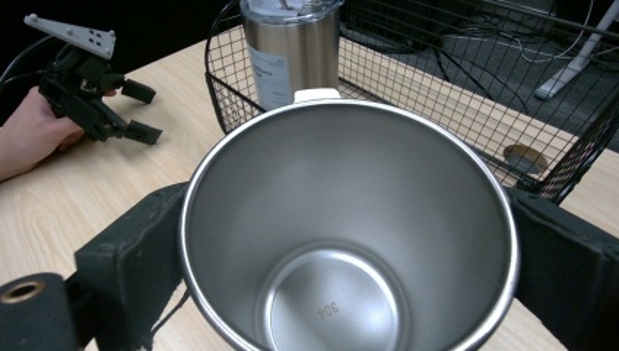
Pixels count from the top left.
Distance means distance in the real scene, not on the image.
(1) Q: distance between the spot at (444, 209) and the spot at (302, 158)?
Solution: 4.8 centimeters
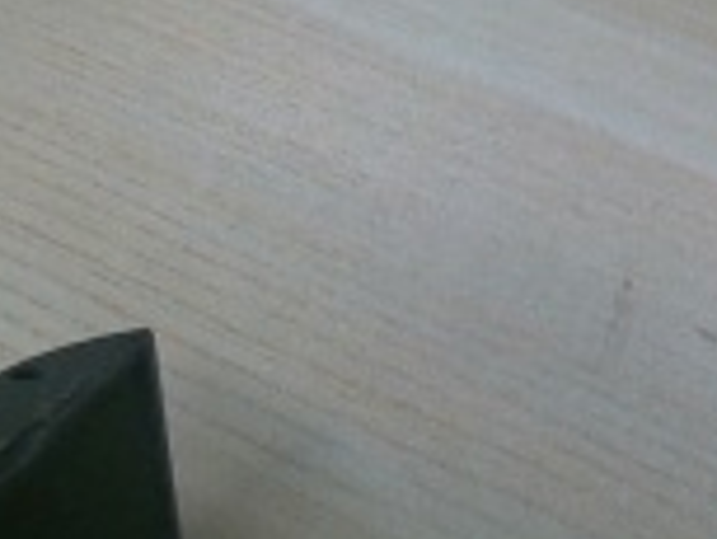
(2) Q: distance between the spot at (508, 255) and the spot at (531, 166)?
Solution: 1.2 centimeters
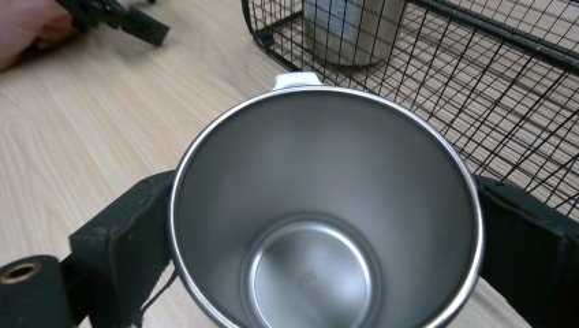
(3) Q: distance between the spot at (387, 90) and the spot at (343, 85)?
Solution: 3.8 centimeters
